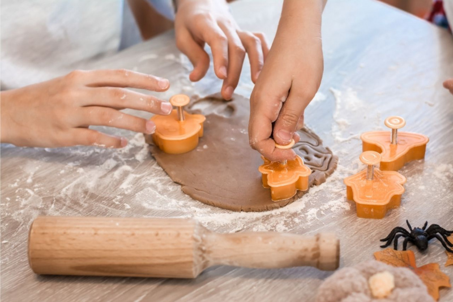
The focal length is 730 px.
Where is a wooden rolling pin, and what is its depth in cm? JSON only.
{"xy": [164, 247], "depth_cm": 54.6}
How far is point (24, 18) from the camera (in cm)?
82.2
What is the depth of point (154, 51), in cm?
87.4
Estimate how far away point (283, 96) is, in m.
0.62
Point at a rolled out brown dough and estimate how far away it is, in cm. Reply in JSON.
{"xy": [235, 159], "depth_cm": 68.2}
